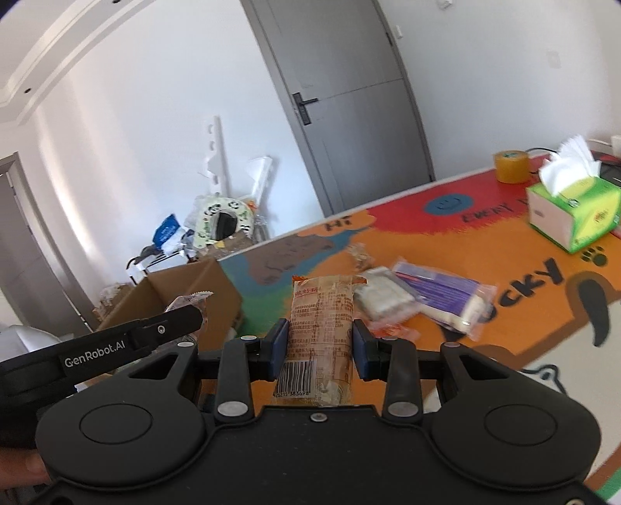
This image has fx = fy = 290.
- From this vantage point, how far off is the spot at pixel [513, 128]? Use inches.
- 33.5 inches
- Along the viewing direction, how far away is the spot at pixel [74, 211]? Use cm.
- 187.9 centimeters
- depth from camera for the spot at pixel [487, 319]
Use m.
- 0.245 meters
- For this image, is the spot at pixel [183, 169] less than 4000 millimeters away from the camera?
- yes
